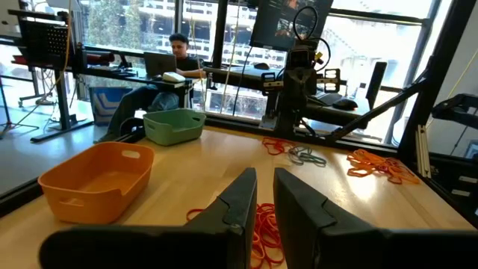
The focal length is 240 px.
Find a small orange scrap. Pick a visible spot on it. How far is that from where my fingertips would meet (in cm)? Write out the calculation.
Where the fingertips would meet: at (263, 179), depth: about 11.0 cm
Small orange scrap: at (367, 163), depth: about 61.9 cm
Forward = object depth - fingertip depth = 61.9 - 11.0 = 50.9 cm
Right of the fingertips: about 31.5 cm
Down from the fingertips: about 4.9 cm
Straight-line distance = sqrt(forward^2 + right^2 + down^2) = sqrt(50.9^2 + 31.5^2 + 4.9^2) = 60.1 cm
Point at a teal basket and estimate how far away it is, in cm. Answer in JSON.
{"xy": [166, 130], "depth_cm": 56.9}
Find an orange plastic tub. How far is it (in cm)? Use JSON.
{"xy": [92, 186], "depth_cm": 38.8}
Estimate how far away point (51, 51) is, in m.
1.95
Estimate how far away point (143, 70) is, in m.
2.26
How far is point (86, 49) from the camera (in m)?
2.26
